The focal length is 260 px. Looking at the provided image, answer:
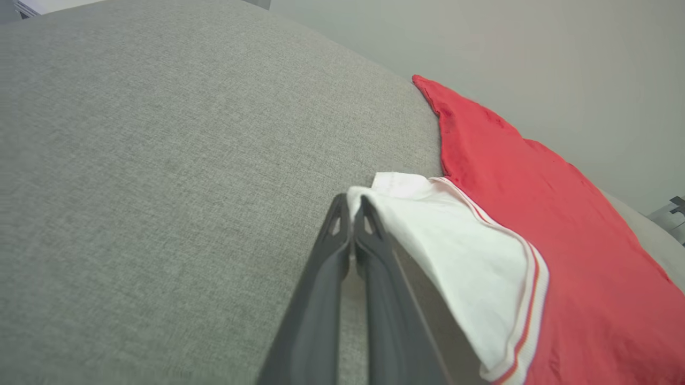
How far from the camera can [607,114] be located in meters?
0.560

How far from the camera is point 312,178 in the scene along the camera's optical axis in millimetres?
183

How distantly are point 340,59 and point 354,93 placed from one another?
0.273ft

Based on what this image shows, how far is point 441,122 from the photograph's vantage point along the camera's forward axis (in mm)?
308

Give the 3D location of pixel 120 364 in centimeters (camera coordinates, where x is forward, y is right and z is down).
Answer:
(9.9, -8.9, 7.3)

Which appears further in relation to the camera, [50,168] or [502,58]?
[502,58]

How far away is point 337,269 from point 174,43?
0.266 m

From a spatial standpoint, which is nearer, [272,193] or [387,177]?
[272,193]

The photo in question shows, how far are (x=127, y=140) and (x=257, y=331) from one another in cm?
13.4

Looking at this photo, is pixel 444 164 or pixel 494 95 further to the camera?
pixel 494 95

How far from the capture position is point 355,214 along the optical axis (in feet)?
0.294

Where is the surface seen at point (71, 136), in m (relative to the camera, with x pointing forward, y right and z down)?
(0.142, -0.154, -0.027)

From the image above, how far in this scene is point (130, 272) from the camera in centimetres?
11.6

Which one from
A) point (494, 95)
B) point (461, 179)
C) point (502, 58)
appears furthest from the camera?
point (494, 95)

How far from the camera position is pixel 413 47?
0.583 metres

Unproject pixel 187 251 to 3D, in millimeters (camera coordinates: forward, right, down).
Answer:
(129, -78, 34)

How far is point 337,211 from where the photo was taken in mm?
93

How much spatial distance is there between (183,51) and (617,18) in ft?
2.356

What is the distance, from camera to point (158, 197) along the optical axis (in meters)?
0.139

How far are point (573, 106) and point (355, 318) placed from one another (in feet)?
2.349

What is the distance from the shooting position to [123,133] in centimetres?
15.4

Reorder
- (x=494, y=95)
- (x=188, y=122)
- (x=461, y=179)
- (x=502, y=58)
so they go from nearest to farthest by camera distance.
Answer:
(x=188, y=122), (x=461, y=179), (x=502, y=58), (x=494, y=95)

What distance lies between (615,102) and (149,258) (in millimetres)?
833
